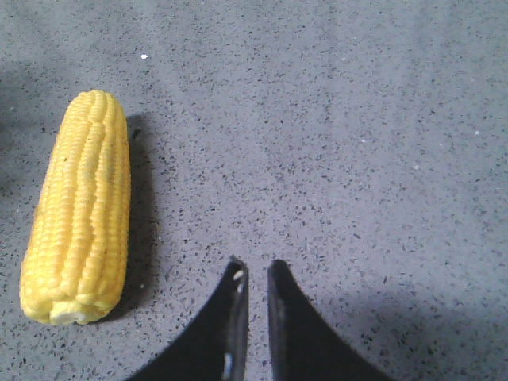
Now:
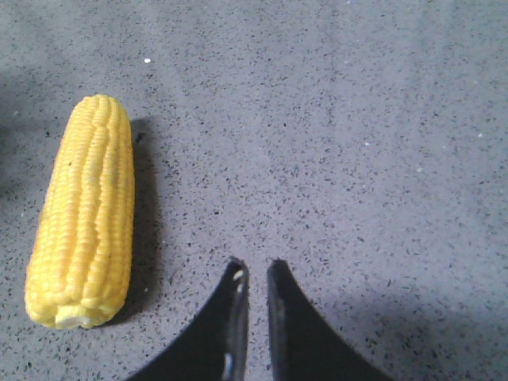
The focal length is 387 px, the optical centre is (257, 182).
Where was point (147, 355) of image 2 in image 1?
[142, 351]
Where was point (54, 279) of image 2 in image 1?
[49, 274]
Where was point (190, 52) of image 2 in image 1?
[187, 48]
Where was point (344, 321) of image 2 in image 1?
[340, 318]
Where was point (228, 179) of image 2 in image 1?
[224, 176]
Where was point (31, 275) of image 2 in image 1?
[26, 270]
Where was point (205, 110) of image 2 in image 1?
[202, 107]
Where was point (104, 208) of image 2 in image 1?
[99, 204]
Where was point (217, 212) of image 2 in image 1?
[213, 208]
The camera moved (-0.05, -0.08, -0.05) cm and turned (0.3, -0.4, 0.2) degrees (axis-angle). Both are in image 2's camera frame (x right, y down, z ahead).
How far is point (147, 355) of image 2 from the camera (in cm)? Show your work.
In image 1: (142, 351)
Lens distortion: small
Without the rotation = (142, 351) rotated by (-0.3, 0.4, -0.2) degrees = (145, 353)
Shift in x = 145 - 147 = -2 px, too small to triangulate
Estimated depth: about 20.2 cm
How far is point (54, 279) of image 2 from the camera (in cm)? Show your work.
In image 1: (49, 274)
Lens distortion: small
Without the rotation = (49, 274) rotated by (-0.3, 0.4, -0.2) degrees = (53, 277)
Shift in y = 277 - 279 = -2 px, too small to triangulate
Estimated depth: about 18.2 cm
